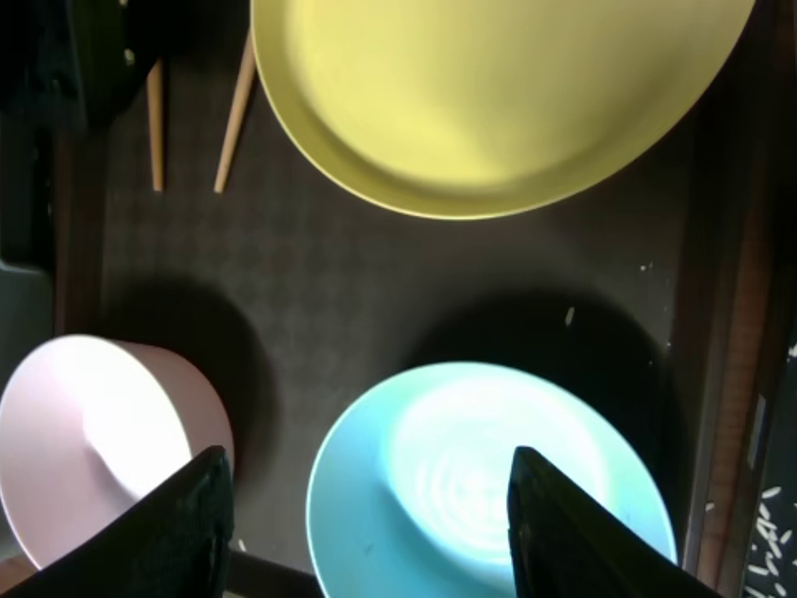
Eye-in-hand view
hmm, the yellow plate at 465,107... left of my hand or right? Right
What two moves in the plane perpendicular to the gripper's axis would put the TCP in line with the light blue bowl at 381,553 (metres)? 0.006 metres right, then 0.112 metres down
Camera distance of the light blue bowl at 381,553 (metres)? ~0.215 metres
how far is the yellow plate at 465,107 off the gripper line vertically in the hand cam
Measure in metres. 0.051 metres up
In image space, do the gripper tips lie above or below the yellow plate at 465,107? Below
